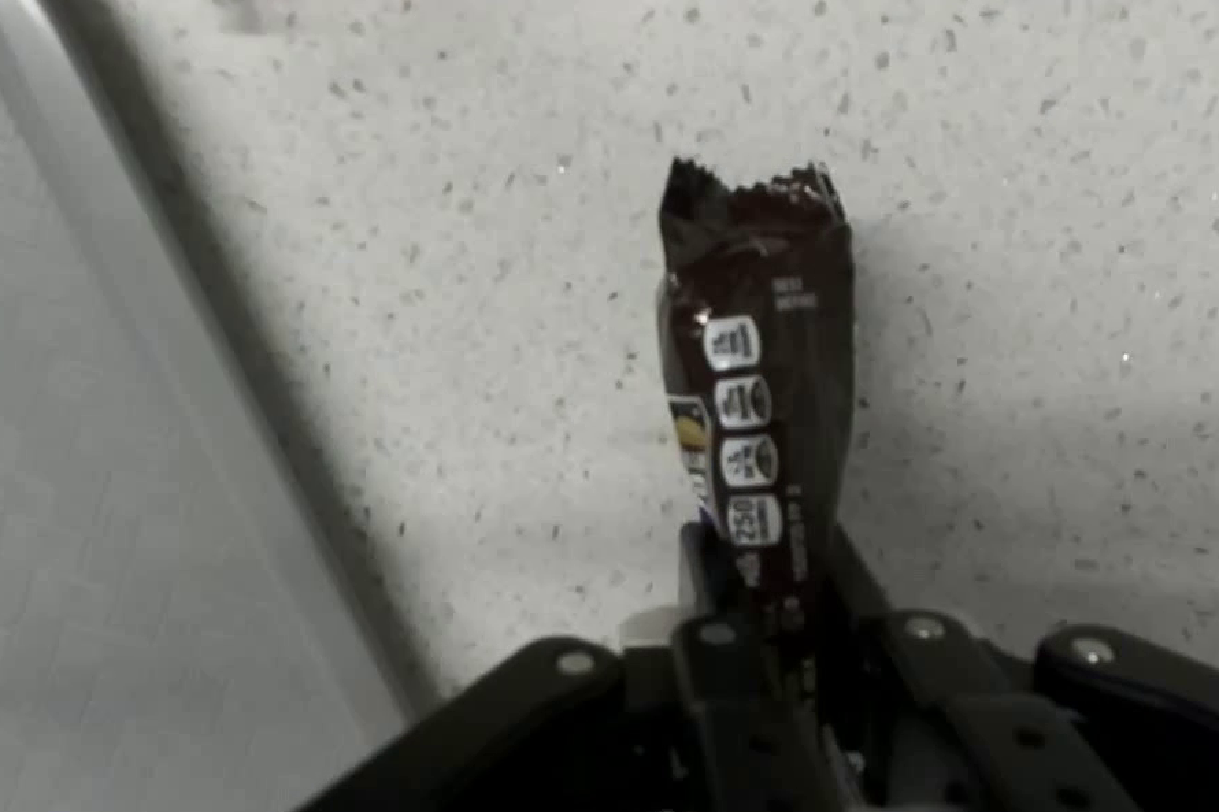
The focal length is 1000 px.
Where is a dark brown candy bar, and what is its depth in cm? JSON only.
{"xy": [759, 258], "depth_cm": 13.4}
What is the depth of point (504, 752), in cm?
10.5
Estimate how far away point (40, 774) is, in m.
0.206
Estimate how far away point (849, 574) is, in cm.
14.5
